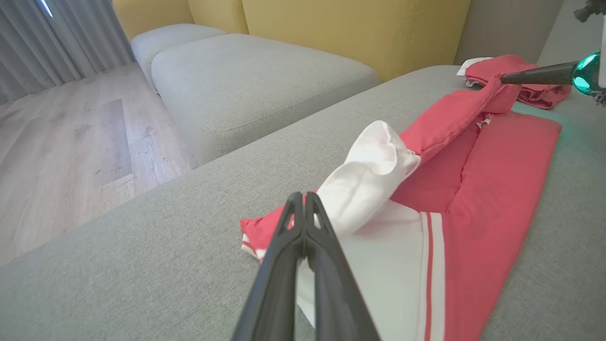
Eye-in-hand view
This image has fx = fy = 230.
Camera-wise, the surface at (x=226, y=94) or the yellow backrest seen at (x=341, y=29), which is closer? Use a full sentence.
Of the two, the surface at (x=226, y=94) and the yellow backrest seen at (x=341, y=29), the one nearest the camera is the surface at (x=226, y=94).
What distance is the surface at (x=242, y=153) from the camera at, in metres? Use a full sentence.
From where the picture was taken, the surface at (x=242, y=153) is about 0.368 metres away.
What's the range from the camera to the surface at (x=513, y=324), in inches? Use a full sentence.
The surface at (x=513, y=324) has a depth from the camera of 6.2 inches.
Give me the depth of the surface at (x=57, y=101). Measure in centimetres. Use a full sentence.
The surface at (x=57, y=101) is at a depth of 195.0 centimetres.
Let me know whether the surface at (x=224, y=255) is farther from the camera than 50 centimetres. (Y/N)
N
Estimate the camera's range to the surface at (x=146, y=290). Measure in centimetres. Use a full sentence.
From the viewpoint of this photo, the surface at (x=146, y=290) is 20.0 centimetres away.
